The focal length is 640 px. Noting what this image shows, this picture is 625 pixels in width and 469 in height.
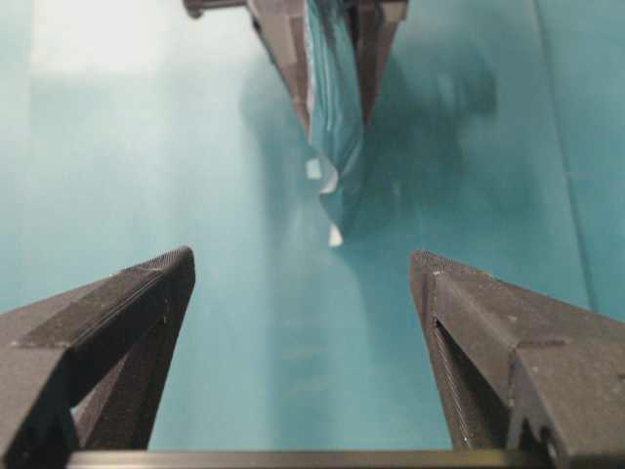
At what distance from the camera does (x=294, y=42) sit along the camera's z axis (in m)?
0.329

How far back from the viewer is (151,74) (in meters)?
0.422

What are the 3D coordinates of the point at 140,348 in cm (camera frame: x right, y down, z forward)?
(-3.5, 2.1, 13.0)

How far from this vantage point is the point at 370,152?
402 mm

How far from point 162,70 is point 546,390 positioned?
0.388 meters

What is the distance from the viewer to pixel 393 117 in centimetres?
40.7

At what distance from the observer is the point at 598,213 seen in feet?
1.264

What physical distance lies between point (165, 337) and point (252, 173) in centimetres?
27.4

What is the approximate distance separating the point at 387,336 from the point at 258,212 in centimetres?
10.9

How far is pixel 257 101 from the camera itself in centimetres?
41.3

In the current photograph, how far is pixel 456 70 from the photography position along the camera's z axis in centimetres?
41.2

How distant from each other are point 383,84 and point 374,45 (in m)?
0.085

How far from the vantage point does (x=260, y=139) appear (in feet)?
1.334

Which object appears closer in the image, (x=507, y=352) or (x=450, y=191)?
(x=507, y=352)

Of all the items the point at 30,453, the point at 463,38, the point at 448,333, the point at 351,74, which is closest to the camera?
the point at 30,453

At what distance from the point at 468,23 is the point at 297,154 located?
0.477 feet

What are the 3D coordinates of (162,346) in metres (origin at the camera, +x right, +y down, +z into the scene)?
(-0.031, 0.021, 0.133)

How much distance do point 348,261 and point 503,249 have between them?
0.094 meters

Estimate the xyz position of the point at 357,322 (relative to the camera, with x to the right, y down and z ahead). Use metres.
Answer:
(0.029, 0.047, 0.376)

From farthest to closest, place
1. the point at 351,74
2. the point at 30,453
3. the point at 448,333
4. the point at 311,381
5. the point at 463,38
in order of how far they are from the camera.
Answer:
the point at 463,38
the point at 311,381
the point at 351,74
the point at 448,333
the point at 30,453

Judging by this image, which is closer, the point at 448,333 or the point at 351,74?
the point at 448,333

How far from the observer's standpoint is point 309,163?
40.1 cm

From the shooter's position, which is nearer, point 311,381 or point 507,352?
point 507,352
